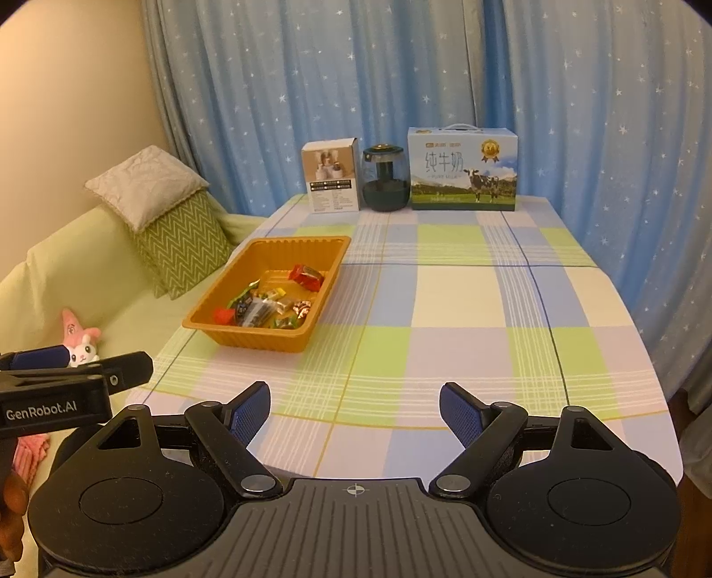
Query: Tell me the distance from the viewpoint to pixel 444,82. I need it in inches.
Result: roughly 29.5 inches
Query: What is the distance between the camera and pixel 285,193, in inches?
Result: roughly 55.7 inches
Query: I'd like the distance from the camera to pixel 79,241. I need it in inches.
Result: roughly 39.7 inches
